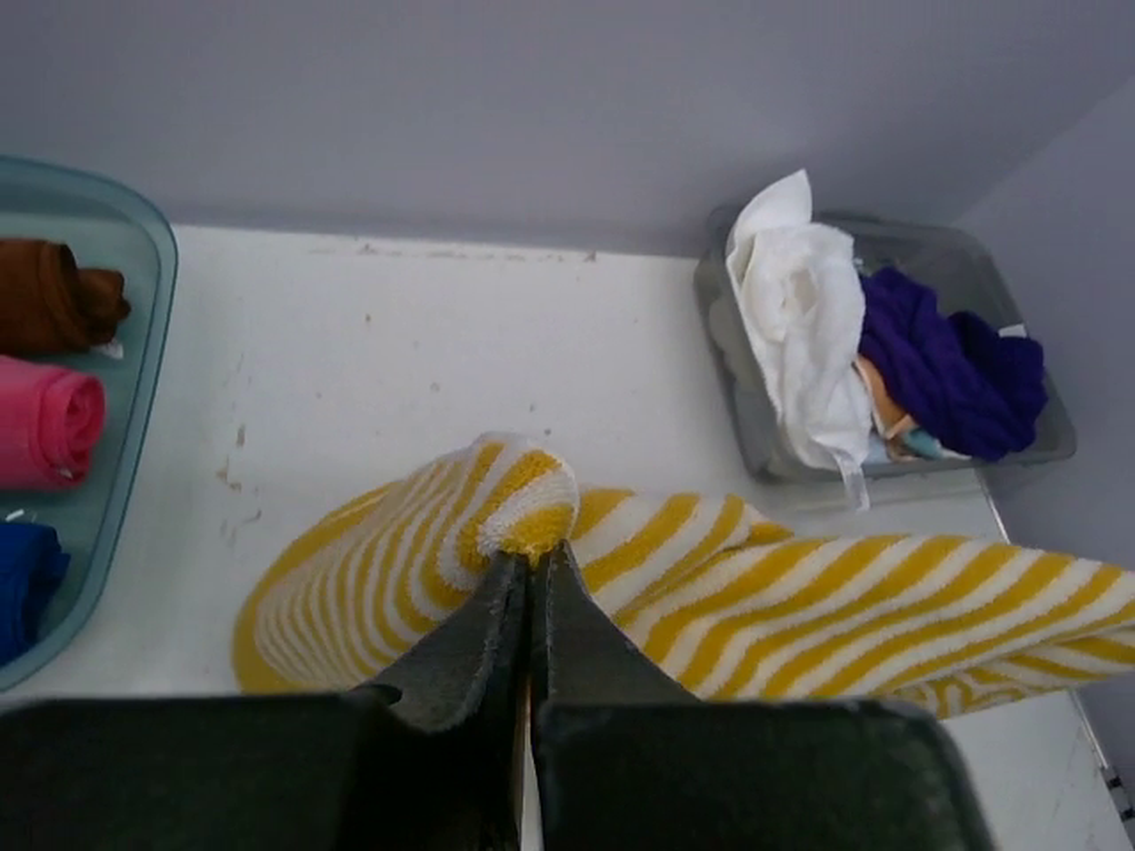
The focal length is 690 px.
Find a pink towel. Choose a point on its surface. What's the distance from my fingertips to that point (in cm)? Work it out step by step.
Where the fingertips would meet: pixel (540, 545), depth ~ 14.8 cm
Pink towel: pixel (54, 406), depth ~ 41.5 cm
Forward = object depth - fingertip depth = 41.5 - 14.8 = 26.7 cm
Right of the fingertips ~ -31.0 cm
Down from the fingertips ~ -3.9 cm
Total distance = sqrt(forward**2 + right**2 + down**2) = sqrt(26.7**2 + (-31.0)**2 + (-3.9)**2) = 41.1 cm
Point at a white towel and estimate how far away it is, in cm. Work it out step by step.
Location: (790, 265)
Opposite edges: (753, 352), (862, 320)
Apparent span = sqrt((862 - 753)**2 + (352 - 320)**2) = 114 px
Physical span ~ 10.4 cm
Depth = focal length * physical span / apparent span = 690 * 10.4 / 114 = 62.9 cm
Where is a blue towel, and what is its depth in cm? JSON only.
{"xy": [32, 562], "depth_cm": 39.8}
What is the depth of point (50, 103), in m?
0.47
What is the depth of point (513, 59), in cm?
52.1
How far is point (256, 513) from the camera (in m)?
0.52
